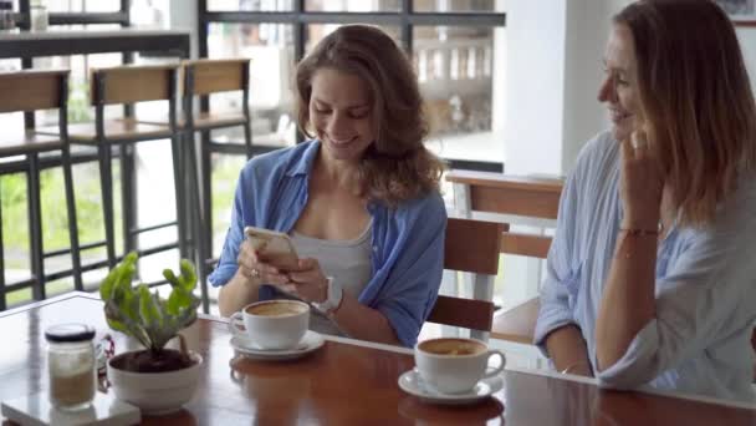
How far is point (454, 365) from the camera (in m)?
2.20
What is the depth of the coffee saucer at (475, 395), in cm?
222.0
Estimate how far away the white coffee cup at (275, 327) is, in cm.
241.0
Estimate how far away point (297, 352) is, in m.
2.41
